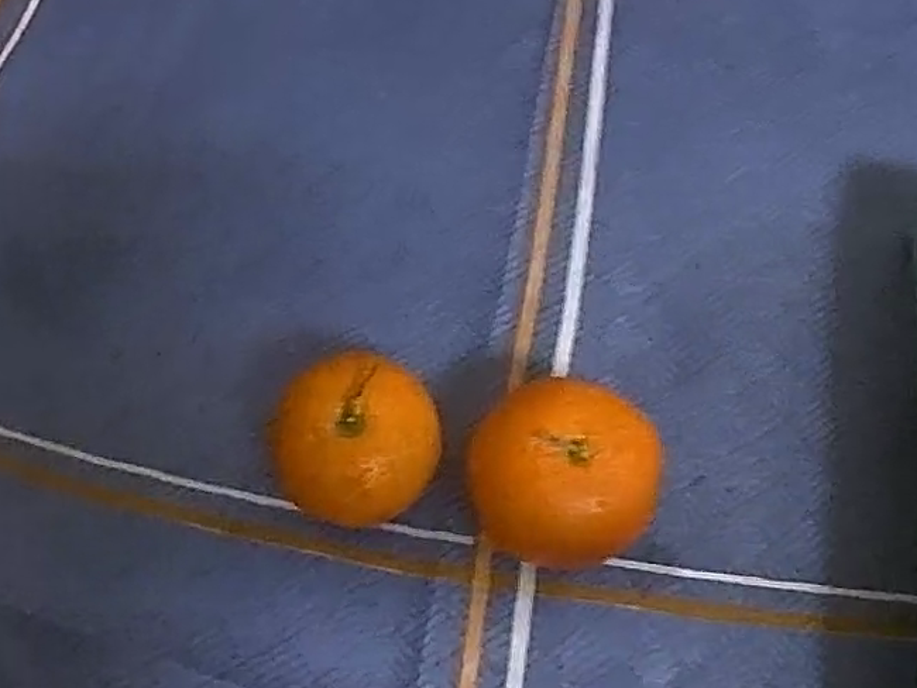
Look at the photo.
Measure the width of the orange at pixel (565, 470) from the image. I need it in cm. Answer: 3.7
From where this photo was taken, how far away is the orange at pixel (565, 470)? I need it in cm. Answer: 16.0
